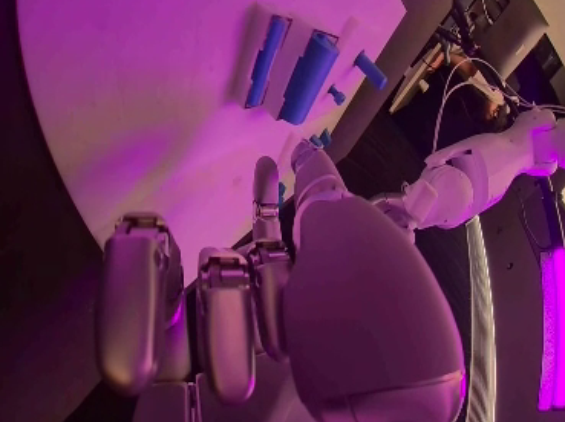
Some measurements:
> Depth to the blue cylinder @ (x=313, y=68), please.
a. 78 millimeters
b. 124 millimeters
b.
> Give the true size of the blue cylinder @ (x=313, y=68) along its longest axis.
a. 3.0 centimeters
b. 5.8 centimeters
b.
